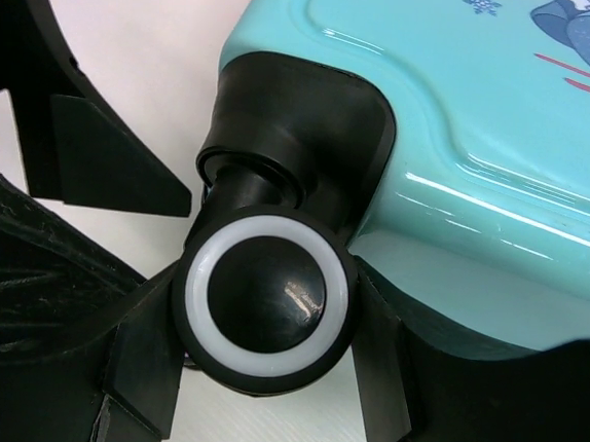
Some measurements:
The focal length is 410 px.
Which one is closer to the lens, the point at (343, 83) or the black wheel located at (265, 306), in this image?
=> The black wheel located at (265, 306).
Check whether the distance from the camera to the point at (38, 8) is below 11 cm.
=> Nope.
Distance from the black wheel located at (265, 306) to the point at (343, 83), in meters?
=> Roughly 0.085 m.
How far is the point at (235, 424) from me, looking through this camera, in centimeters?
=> Roughly 30.7 cm.
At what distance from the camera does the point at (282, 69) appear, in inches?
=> Roughly 5.9 in.
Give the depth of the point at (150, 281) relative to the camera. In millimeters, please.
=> Roughly 118 mm.
